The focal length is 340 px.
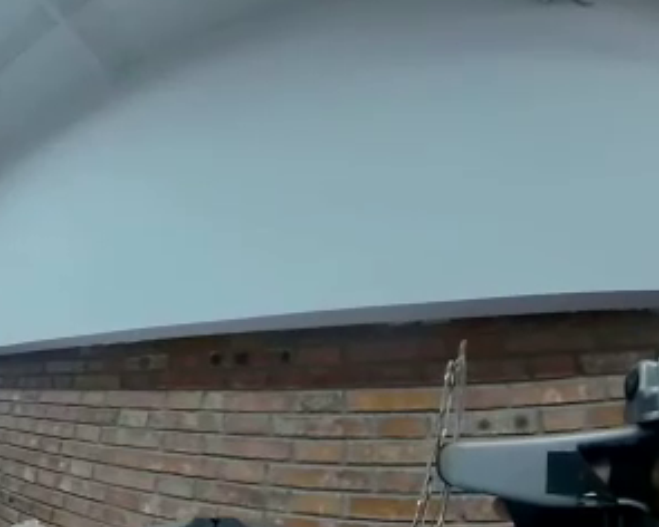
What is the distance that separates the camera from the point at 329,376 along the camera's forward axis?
781 mm

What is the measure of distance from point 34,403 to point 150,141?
1139 millimetres

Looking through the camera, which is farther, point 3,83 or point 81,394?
point 3,83

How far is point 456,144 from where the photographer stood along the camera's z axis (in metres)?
0.935

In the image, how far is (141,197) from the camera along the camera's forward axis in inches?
41.50

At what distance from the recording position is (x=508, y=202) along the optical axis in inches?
32.29

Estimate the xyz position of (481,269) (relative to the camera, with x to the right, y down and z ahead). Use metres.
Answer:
(0.317, 0.003, 0.735)

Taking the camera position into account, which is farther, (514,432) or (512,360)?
(512,360)

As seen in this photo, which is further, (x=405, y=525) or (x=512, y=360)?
(x=512, y=360)

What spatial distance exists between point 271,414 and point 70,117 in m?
2.130

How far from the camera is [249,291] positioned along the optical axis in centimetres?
77.6

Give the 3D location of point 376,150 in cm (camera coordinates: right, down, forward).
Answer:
(13.1, -30.2, 95.9)

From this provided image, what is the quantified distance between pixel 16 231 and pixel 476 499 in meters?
2.006

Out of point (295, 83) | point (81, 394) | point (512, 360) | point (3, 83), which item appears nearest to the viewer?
point (512, 360)

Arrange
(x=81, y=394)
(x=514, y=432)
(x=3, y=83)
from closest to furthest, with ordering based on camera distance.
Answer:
(x=514, y=432) < (x=81, y=394) < (x=3, y=83)

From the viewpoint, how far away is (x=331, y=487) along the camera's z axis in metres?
0.639

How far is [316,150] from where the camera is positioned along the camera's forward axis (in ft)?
3.272

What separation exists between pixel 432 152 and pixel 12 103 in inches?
101.84

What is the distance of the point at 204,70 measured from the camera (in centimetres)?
144.6

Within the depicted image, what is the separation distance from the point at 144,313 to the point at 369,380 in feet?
1.971

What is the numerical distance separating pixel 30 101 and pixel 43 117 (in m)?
0.149

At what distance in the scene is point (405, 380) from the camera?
0.756m

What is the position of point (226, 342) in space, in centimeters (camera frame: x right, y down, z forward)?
(-27.1, 21.0, 86.4)
